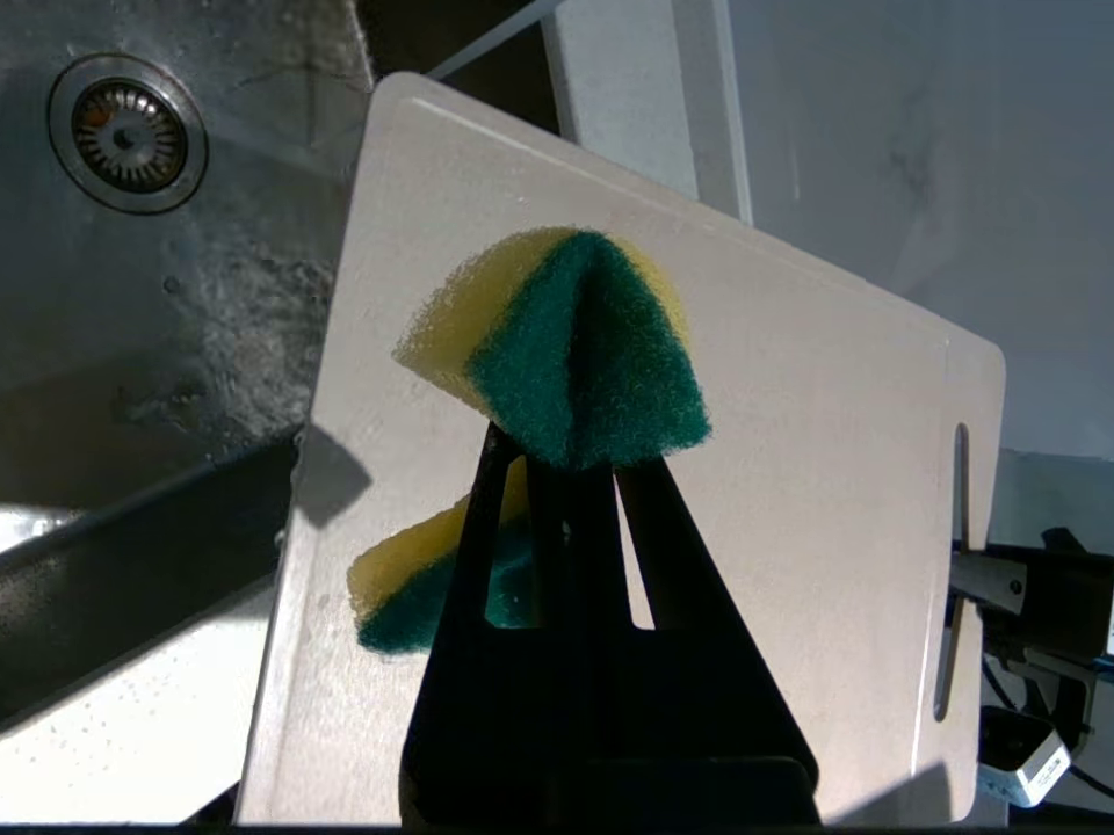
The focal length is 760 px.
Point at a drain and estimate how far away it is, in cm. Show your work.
Location: (125, 120)
Opposite edges: (50, 133), (204, 133)
Apparent span = 204 − 50 = 154 px
True span ≈ 11.0 cm
Distance = focal length × true span ÷ apparent span = 760 × 11.0 ÷ 154 = 54.3 cm
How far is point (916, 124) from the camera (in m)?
0.577
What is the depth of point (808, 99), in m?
0.625
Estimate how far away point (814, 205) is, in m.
0.649
